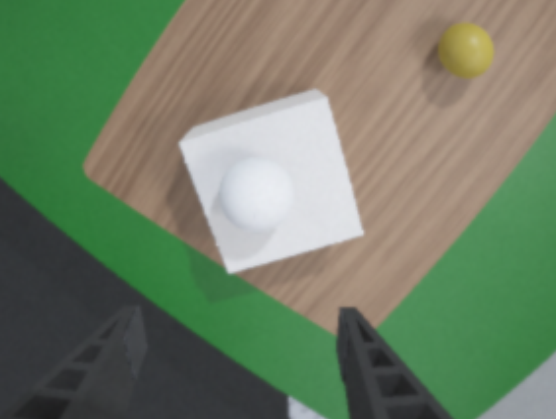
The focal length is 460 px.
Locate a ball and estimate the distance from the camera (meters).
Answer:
(466, 50), 0.274 meters

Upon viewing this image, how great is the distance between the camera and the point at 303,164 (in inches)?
10.93

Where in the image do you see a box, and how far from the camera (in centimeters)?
[307, 164], 27.8 centimeters

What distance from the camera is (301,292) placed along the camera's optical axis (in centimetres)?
37.4

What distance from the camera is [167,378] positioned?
606 millimetres

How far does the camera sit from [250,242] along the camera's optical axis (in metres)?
0.294

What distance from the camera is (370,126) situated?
1.081ft

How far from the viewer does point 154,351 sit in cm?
63.1

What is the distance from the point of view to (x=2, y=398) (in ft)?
1.258

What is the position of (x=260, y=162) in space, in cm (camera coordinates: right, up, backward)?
(-1.0, 2.5, -24.8)

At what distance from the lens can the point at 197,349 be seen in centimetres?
71.3

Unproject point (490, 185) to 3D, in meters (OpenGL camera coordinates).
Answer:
(0.172, 0.020, -0.347)
